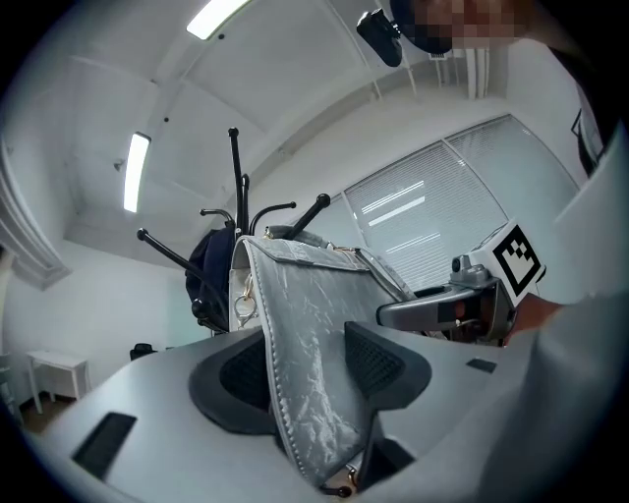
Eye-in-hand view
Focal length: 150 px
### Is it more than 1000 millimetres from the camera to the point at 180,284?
Yes

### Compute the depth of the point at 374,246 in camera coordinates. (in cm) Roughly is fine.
122

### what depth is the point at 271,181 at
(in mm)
2187

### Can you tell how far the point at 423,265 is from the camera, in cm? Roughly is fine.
100

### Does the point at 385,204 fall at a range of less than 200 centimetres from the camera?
Yes

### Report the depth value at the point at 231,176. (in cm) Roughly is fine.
206

